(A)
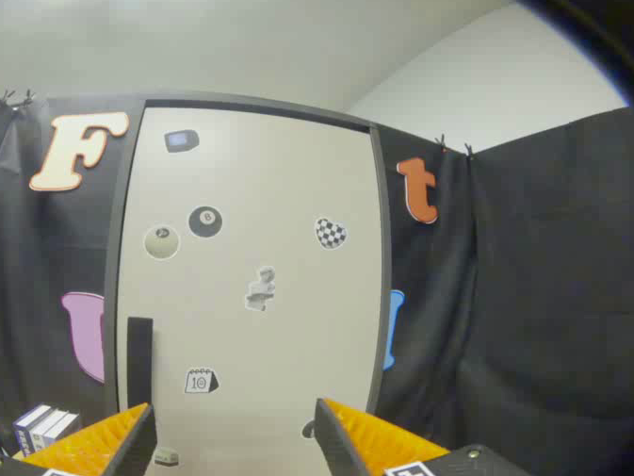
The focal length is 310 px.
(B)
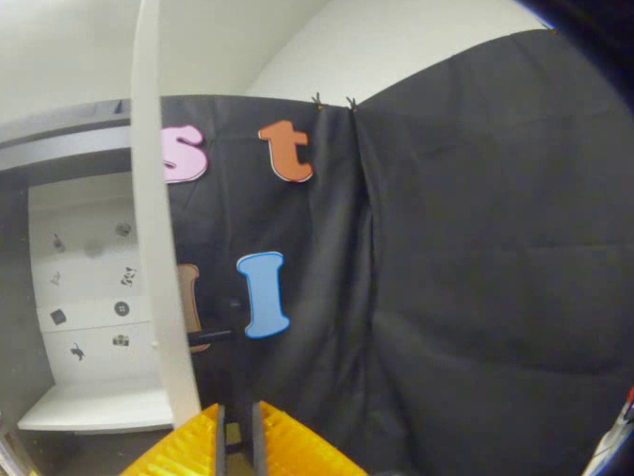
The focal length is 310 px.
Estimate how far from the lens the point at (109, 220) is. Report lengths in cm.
roughly 65.2 centimetres
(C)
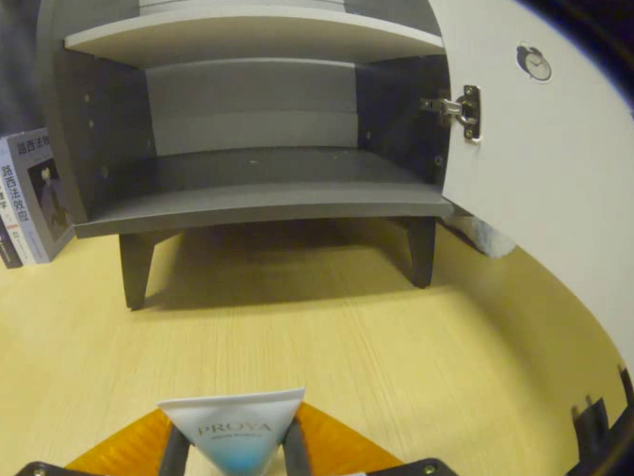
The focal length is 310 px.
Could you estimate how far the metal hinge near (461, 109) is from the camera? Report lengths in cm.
roughly 23.7 centimetres
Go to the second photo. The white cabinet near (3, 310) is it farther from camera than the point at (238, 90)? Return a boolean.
false
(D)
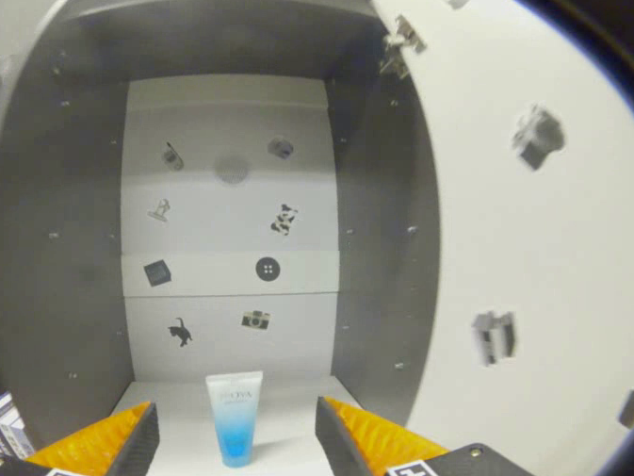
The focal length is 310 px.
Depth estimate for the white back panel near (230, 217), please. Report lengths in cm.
roughly 46.9 centimetres
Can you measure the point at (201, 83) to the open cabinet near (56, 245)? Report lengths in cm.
roughly 42.6 centimetres
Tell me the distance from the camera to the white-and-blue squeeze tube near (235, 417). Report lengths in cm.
roughly 22.0 centimetres
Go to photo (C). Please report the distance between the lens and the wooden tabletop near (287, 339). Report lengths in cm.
roughly 27.1 centimetres
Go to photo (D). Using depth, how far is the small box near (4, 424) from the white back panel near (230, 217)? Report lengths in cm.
roughly 58.4 centimetres
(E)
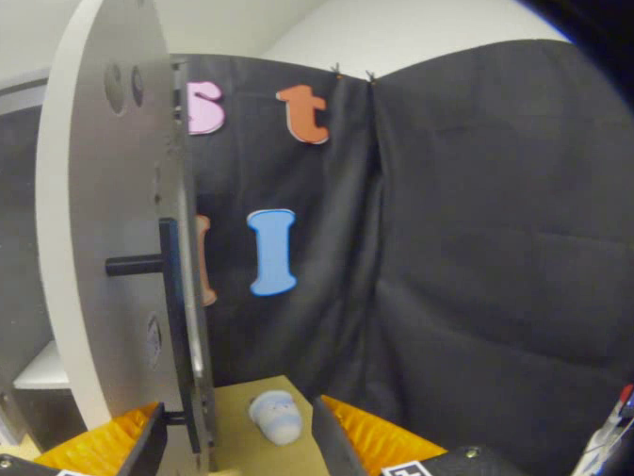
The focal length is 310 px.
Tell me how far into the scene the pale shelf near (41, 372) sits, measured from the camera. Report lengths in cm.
roughly 32.9 centimetres
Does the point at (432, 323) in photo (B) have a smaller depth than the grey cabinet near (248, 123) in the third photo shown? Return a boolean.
false
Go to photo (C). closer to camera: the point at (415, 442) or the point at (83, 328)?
the point at (415, 442)
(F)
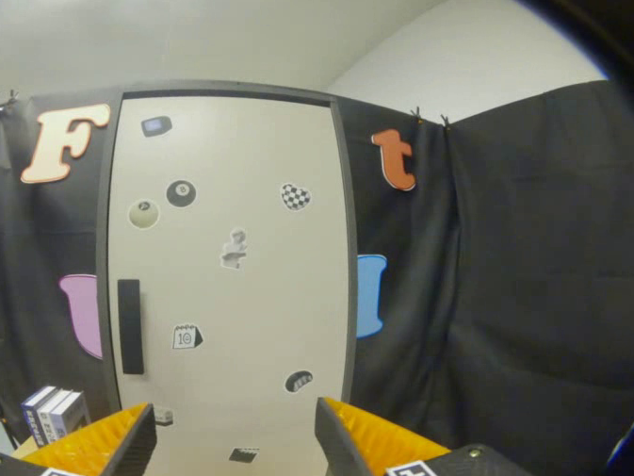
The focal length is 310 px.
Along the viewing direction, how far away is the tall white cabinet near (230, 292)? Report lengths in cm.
roughly 40.1 centimetres
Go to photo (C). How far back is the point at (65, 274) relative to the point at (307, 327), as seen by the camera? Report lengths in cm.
roughly 4.7 centimetres
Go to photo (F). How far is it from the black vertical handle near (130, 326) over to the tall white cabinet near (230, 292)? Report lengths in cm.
roughly 14.7 centimetres
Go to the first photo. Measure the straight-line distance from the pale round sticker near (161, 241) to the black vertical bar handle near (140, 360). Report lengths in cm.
roughly 16.5 centimetres
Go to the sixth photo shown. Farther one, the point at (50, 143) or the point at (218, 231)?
the point at (50, 143)
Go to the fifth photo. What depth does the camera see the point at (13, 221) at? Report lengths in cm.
roughly 39.7 centimetres
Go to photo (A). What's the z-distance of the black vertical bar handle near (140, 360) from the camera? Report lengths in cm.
roughly 28.1 centimetres
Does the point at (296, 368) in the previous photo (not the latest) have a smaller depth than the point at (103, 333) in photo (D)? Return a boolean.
false
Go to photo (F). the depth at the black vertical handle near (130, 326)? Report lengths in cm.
roughly 32.8 centimetres
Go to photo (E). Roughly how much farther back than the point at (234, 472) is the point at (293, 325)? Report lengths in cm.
roughly 41.3 centimetres
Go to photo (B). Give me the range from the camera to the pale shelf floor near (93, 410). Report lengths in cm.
roughly 36.8 centimetres
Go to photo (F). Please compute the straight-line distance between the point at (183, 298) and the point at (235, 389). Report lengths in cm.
roughly 17.5 centimetres
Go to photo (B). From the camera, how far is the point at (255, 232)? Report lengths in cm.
roughly 84.8 centimetres
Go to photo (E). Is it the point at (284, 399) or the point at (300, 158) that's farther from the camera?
the point at (300, 158)
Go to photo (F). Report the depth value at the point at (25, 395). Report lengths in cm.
roughly 49.5 centimetres
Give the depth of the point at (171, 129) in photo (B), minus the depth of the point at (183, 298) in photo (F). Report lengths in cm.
39.3 centimetres
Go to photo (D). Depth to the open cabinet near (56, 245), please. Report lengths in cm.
roughly 21.4 centimetres
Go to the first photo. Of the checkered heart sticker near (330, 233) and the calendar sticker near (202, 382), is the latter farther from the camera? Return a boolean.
false
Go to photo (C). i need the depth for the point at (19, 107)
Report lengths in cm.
roughly 33.6 centimetres
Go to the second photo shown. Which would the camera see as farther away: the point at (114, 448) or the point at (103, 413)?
the point at (114, 448)
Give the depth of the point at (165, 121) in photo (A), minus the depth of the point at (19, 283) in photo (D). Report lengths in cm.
21.8 centimetres
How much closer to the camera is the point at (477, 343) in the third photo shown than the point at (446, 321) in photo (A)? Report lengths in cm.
68.2 centimetres
